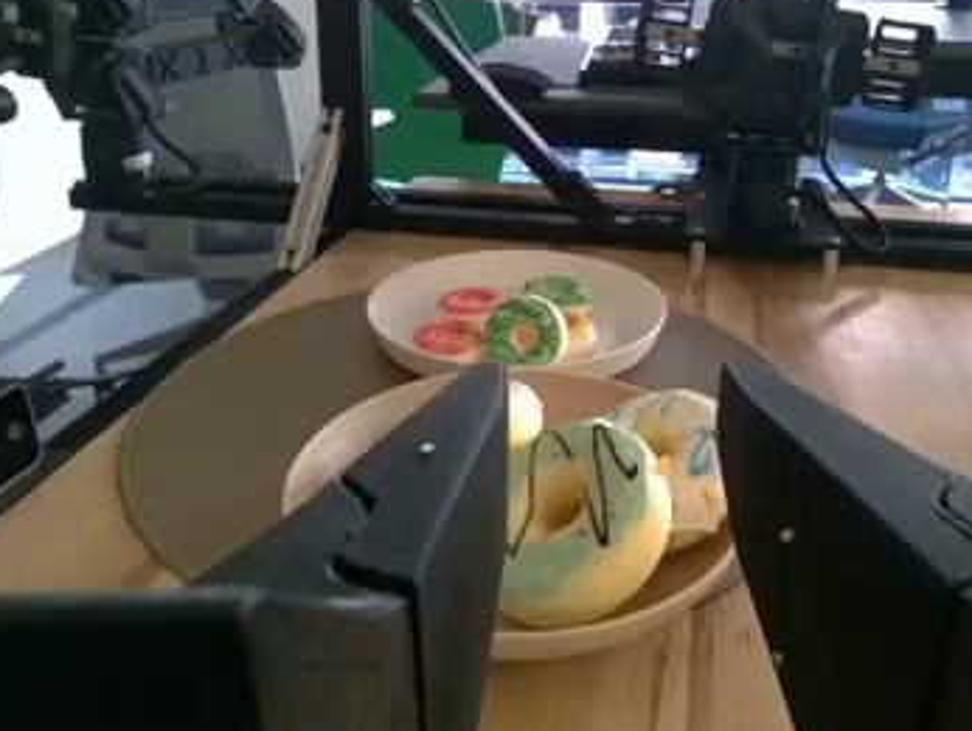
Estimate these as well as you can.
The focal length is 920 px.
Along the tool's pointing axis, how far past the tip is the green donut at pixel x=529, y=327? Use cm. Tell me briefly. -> The green donut at pixel x=529, y=327: 39.4 centimeters.
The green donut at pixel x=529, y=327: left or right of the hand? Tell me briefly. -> Confirmed: left.
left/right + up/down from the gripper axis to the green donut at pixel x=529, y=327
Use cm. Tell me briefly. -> It's 1.8 centimeters left and 18.2 centimeters down.
